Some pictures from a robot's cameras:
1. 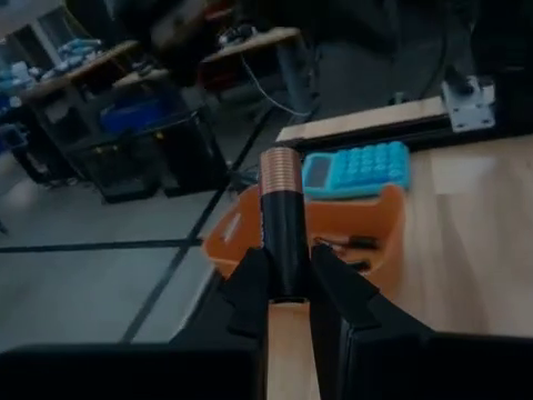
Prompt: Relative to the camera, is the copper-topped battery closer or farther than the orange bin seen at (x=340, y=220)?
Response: closer

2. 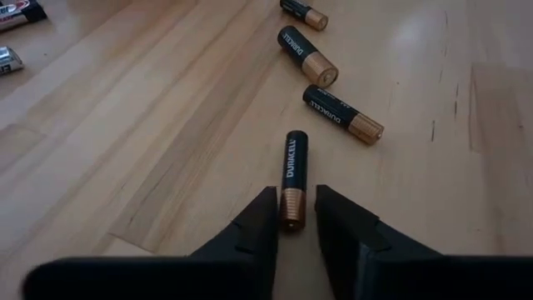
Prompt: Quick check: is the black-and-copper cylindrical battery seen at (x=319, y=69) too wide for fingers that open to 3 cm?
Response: no

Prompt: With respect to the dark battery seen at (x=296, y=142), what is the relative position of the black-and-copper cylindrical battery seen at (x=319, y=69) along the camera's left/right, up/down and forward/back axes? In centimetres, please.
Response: right 1.5 cm, up 4.0 cm, forward 2.6 cm

